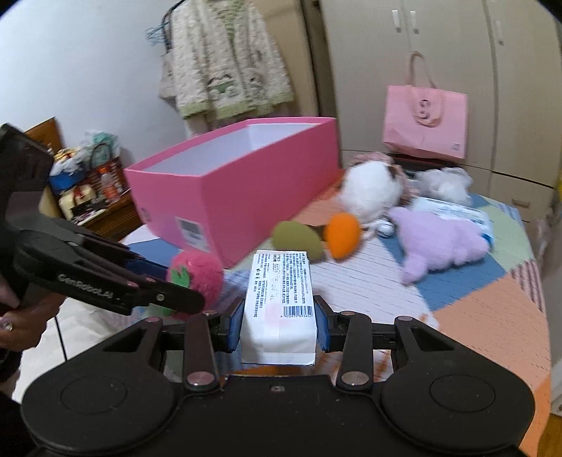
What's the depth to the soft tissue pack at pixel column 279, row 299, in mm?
142
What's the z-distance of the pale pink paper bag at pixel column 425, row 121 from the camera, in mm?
761
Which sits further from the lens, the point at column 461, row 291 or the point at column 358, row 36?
point at column 358, row 36
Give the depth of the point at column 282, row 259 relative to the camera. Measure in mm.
172
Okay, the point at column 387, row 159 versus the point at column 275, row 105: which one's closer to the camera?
point at column 387, row 159
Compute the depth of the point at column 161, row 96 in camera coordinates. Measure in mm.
1332
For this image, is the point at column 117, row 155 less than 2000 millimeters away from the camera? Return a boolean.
true
